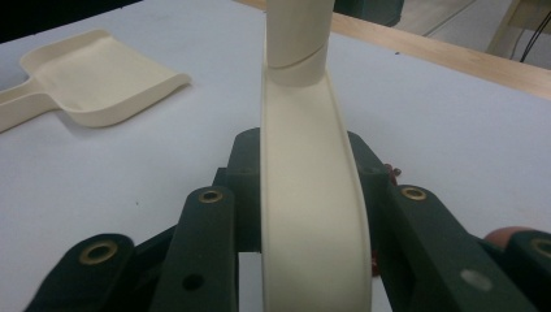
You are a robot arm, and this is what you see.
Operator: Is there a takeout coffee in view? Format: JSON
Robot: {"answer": false}
Operator: What distance is there between the point at (256,55) and the point at (309,228)? Answer in mm. Roughly is fine. Format: JSON
Robot: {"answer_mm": 278}
Operator: The point at (255,16) and the point at (69,226): which is further from the camera? Format: JSON
Robot: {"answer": "point at (255,16)"}
